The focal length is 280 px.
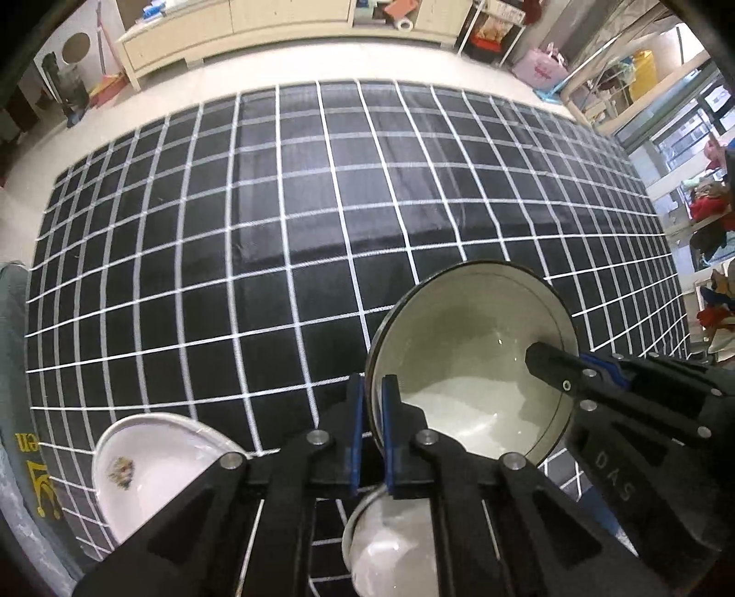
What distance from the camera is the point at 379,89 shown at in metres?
0.296

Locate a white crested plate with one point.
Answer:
(151, 473)

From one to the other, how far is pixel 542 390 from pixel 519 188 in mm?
261

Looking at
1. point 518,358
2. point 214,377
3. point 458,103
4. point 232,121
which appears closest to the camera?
point 518,358

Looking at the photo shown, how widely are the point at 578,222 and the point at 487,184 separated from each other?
15.9cm

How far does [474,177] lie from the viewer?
11.24 inches

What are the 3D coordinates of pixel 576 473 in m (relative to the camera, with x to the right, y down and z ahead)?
(0.253, 0.204, 0.232)

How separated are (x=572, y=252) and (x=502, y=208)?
0.118m

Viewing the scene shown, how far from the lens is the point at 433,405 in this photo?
16.3 centimetres

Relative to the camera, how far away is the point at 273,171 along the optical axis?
24.8 cm

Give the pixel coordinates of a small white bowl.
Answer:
(390, 546)

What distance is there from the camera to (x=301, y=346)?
0.222 metres

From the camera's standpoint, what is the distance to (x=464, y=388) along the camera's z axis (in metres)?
0.165

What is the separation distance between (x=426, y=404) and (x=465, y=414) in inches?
1.08

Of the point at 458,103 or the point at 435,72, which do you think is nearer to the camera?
the point at 458,103

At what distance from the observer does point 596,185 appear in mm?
339

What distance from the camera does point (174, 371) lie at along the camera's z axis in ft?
0.650

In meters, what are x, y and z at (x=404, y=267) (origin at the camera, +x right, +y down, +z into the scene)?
(0.029, -0.036, 0.249)

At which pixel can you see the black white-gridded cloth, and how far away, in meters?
(275,229), 0.237 meters

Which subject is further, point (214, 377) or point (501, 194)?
point (501, 194)
